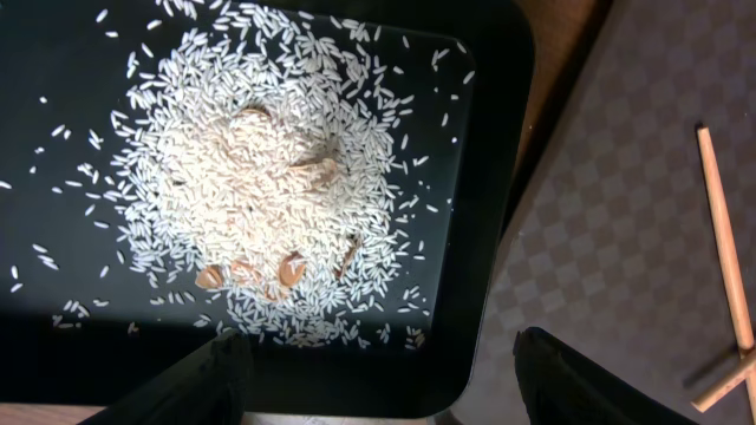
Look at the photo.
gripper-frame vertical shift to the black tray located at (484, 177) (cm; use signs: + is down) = -1
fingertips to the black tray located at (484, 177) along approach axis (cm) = 9
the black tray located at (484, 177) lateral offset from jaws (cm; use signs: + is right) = 5
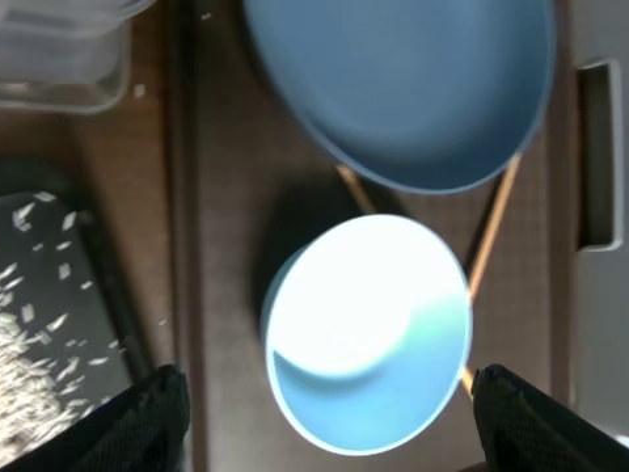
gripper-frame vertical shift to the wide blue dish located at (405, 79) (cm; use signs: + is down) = -4
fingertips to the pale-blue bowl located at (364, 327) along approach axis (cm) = 14
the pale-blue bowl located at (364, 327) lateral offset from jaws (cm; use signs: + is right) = 2
